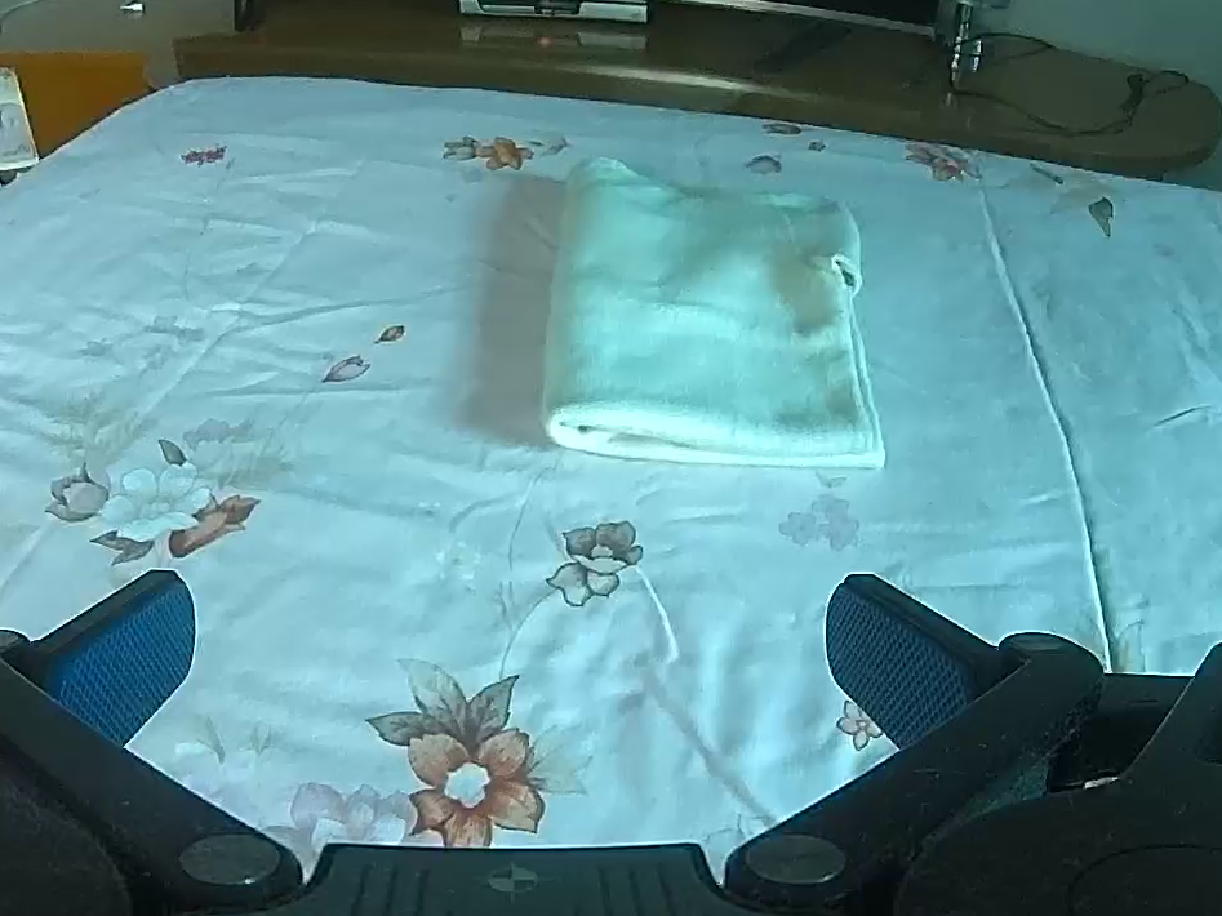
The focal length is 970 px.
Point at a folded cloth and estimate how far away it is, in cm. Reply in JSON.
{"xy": [715, 318], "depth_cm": 55.5}
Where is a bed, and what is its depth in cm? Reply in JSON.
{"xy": [63, 363], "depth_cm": 56.9}
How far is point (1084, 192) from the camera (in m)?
0.762
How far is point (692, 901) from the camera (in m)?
0.058
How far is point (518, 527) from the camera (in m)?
0.472
